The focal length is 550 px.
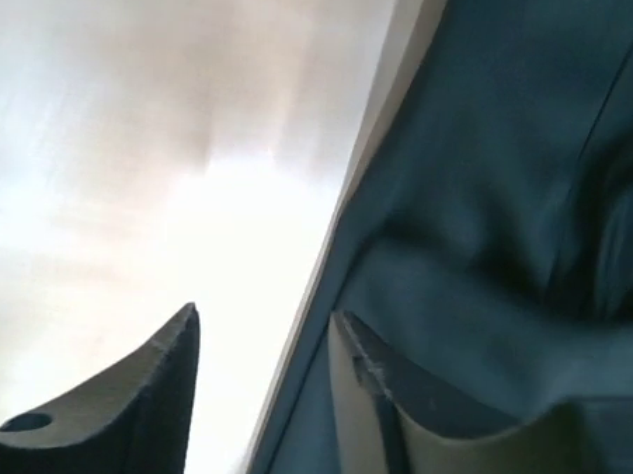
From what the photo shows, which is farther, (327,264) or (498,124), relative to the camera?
(327,264)

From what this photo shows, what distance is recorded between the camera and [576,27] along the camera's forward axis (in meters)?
0.170

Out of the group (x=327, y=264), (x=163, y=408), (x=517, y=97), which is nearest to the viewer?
(x=163, y=408)

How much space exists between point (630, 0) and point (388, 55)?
7.1 cm

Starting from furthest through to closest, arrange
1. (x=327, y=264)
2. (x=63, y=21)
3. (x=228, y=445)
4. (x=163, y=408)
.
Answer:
(x=228, y=445) > (x=327, y=264) > (x=63, y=21) > (x=163, y=408)

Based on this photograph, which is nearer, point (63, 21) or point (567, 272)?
point (63, 21)

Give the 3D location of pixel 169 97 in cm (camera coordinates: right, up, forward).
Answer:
(-4.6, 4.4, 17.1)

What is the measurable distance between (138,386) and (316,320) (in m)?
0.138

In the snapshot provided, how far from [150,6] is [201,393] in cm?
15.9

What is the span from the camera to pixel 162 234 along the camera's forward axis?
0.643ft

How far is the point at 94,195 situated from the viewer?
18.5cm

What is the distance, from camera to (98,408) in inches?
3.03

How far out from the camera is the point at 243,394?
24.2 centimetres

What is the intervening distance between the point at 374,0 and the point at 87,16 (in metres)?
0.084

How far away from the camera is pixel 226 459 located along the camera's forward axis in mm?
264

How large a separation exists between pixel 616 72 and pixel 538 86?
0.97 inches

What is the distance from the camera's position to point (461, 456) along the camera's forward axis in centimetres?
5.1

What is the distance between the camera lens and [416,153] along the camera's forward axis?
187 millimetres

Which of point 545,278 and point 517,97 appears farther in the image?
point 545,278

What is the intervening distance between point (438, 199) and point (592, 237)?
0.209 feet

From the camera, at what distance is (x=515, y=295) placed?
21.7 centimetres

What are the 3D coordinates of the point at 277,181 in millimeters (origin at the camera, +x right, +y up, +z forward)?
(-14, 19, 190)

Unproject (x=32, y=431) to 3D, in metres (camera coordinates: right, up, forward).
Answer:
(-0.035, -0.024, 0.065)
